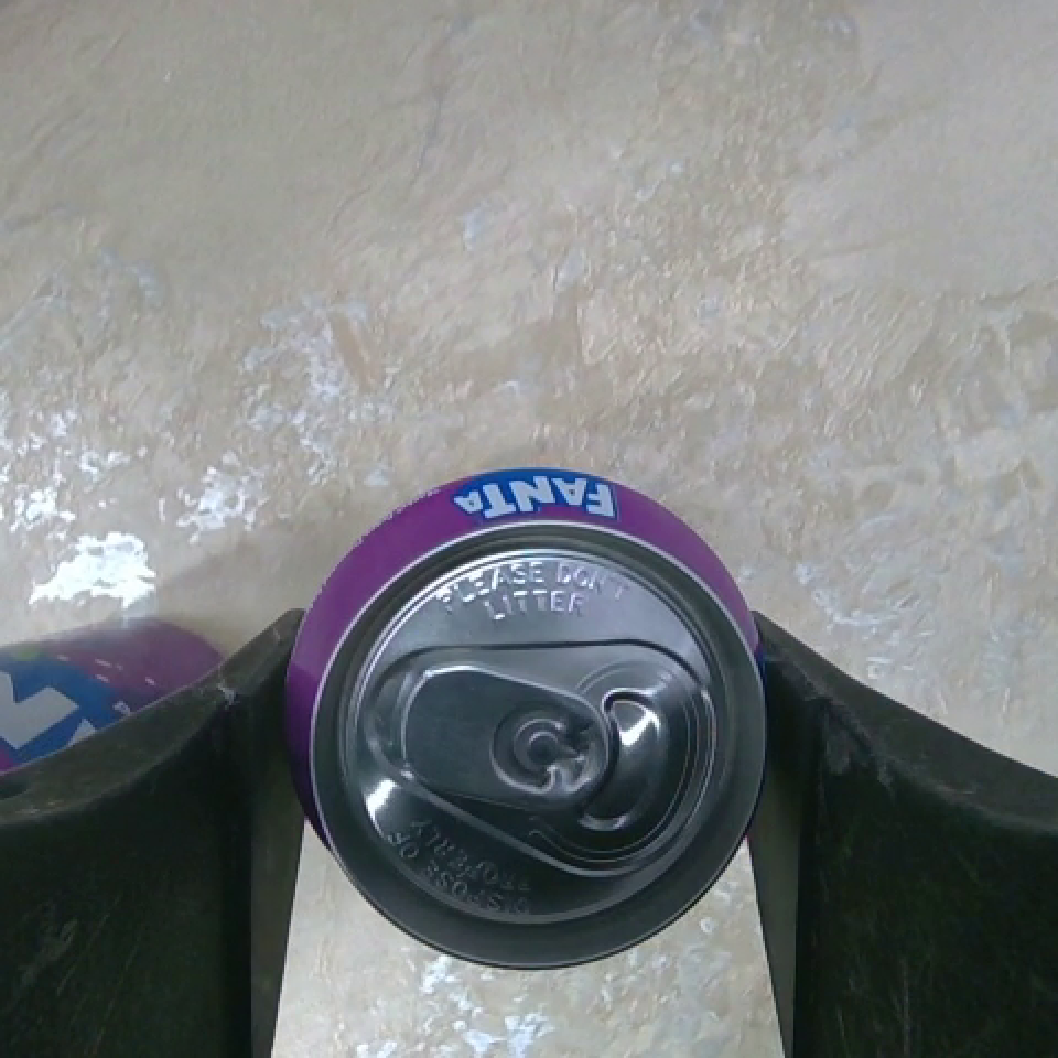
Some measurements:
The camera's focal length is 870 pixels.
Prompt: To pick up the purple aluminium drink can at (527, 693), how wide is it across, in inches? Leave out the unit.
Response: 2.4

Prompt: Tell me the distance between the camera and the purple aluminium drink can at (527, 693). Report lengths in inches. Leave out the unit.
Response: 4.1

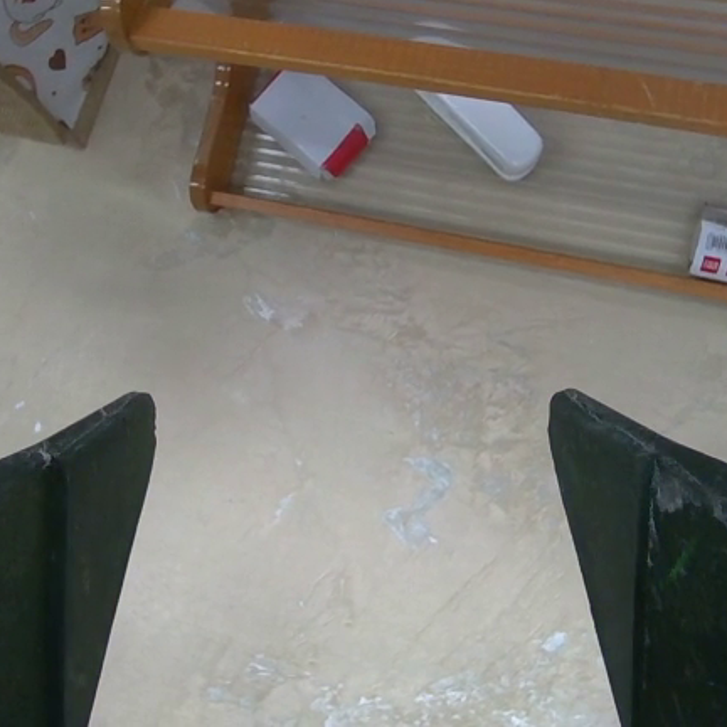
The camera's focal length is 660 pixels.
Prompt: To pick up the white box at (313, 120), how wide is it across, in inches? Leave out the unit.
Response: 2.1

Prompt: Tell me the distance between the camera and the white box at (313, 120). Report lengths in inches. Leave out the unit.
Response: 17.4

